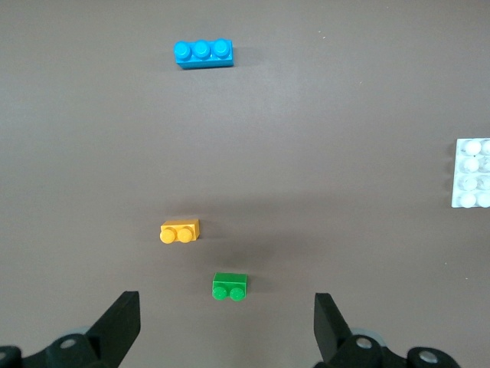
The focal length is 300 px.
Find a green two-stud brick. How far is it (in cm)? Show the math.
Position in the image: (230, 285)
Edges: (213, 285), (246, 287)
Span in the image = sqrt((246 - 213)**2 + (287 - 285)**2) = 33 px
Real span ~ 6.1 cm
Depth = focal length * real span / span in the image = 300 * 6.1 / 33 = 55.5 cm
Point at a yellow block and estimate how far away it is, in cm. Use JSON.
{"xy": [176, 230], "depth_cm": 53.6}
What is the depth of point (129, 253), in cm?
58.9
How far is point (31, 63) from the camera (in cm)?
53.1
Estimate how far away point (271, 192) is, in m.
0.56
